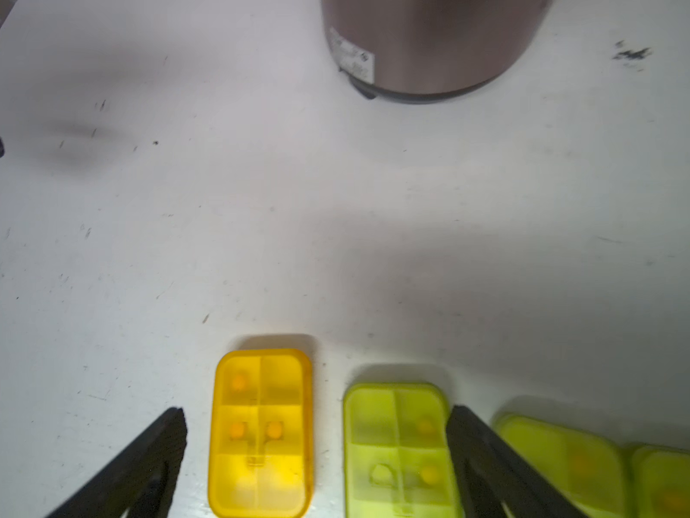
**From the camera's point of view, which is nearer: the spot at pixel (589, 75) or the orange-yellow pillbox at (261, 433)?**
the orange-yellow pillbox at (261, 433)

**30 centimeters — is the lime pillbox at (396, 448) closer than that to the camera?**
yes

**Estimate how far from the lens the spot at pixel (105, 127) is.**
roughly 30.1 centimeters

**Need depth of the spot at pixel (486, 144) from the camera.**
roughly 26.9 centimeters

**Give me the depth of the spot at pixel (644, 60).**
roughly 28.4 centimeters

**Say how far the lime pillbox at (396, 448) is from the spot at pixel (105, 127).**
roughly 40.9 centimeters

